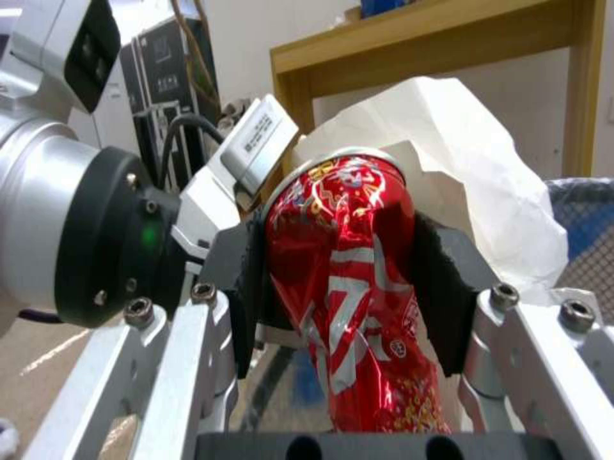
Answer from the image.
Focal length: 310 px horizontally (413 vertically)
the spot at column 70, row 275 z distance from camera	14.9cm
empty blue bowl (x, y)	no empty blue bowl in this image
